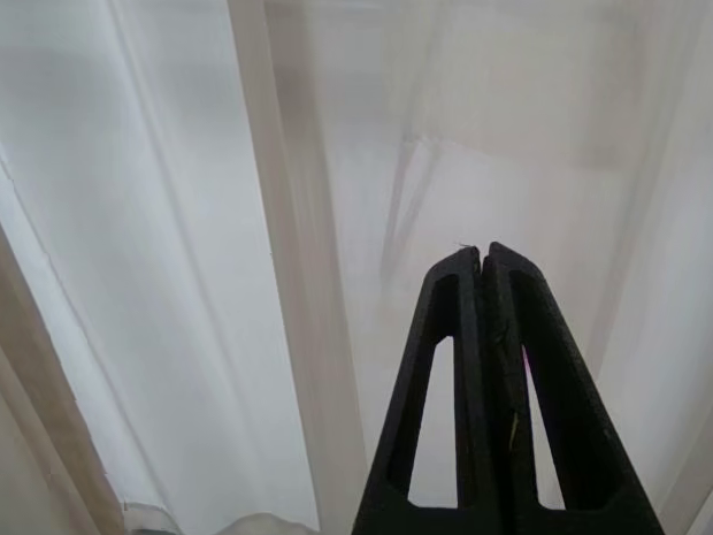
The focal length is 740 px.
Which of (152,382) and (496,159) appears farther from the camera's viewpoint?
(152,382)

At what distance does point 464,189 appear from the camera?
565mm

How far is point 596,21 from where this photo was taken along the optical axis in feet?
1.543

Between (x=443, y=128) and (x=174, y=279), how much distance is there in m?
0.325

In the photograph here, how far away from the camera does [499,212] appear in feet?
1.872

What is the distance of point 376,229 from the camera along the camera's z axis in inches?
26.06

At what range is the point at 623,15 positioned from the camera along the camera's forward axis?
465mm

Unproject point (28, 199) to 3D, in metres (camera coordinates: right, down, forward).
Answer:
(-0.292, -0.059, 0.692)

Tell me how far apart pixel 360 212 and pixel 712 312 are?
31.0 cm

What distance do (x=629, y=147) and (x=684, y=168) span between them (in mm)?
44

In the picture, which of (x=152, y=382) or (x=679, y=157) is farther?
(x=152, y=382)

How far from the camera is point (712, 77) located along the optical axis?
0.476m

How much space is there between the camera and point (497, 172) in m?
0.551

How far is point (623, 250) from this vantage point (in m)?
0.570

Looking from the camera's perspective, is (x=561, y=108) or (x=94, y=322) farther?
(x=94, y=322)

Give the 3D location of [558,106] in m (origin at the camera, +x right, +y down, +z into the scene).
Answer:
(0.140, -0.111, 0.510)

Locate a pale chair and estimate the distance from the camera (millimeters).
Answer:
(523, 58), 495 millimeters

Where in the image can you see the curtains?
[144, 229]

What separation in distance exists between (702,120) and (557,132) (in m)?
0.099
